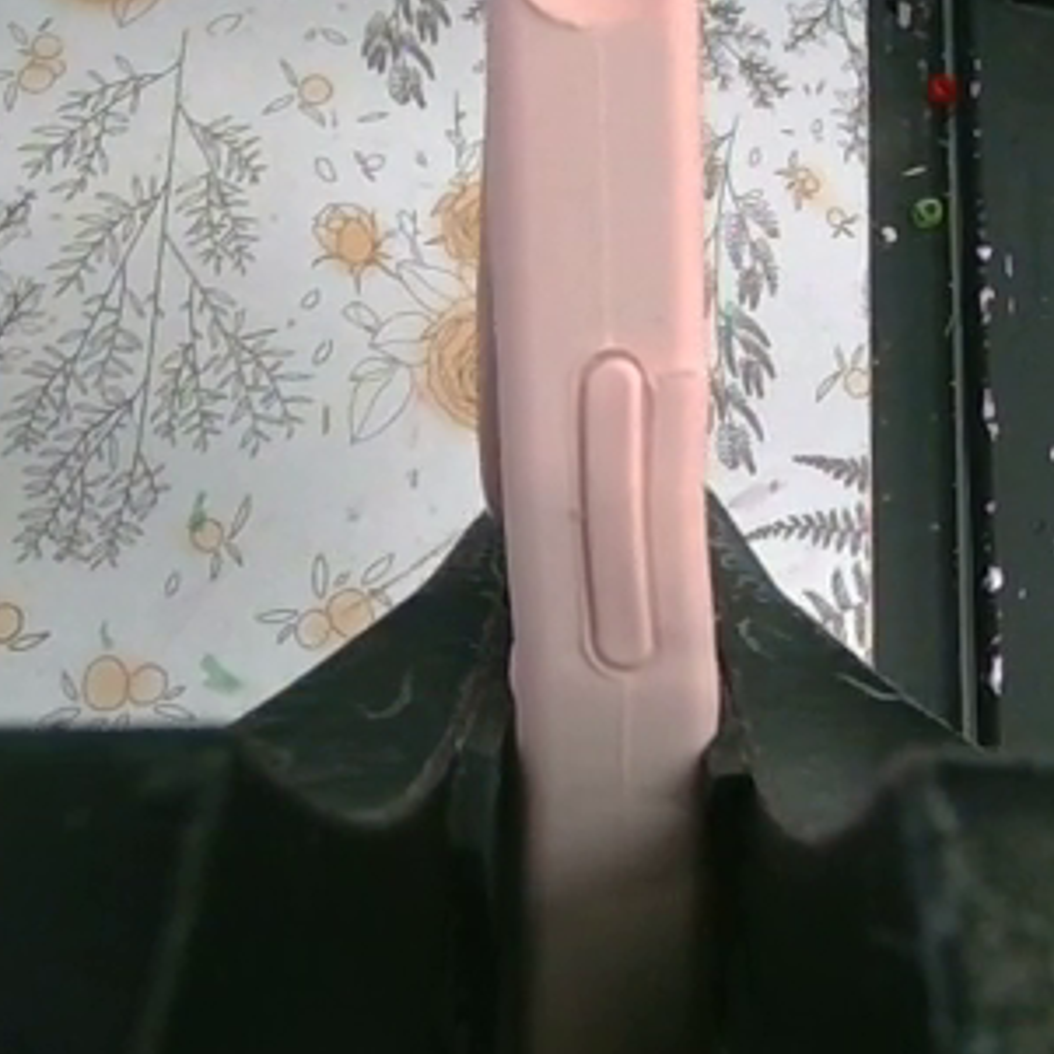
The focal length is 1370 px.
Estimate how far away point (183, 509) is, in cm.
35.0
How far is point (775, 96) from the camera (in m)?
0.42
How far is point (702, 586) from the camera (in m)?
0.08
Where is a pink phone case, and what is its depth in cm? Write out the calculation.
Position in the image: (593, 299)
Opposite edges: (484, 327), (704, 321)
Size in the image = √((704 − 484)² + (327 − 321)²) = 220 px
Actual size ≈ 1.2 cm
Distance from the camera = focal length × actual size ÷ size in the image = 1370 × 1.2 ÷ 220 = 7.5 cm
